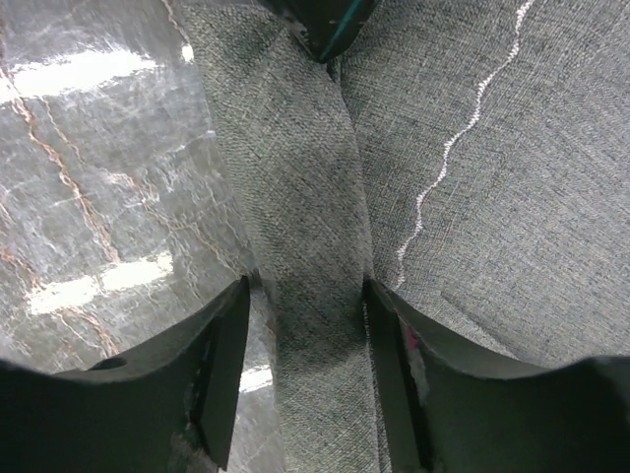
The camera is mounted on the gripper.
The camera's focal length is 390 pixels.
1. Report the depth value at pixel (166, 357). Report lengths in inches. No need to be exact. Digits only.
3
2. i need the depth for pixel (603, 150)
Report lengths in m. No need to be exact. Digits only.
0.17
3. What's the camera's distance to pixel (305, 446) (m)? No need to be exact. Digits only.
0.15
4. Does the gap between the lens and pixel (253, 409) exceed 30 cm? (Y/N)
N
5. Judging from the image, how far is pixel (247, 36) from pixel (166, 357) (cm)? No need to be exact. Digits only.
9
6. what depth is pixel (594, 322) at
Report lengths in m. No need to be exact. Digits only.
0.20
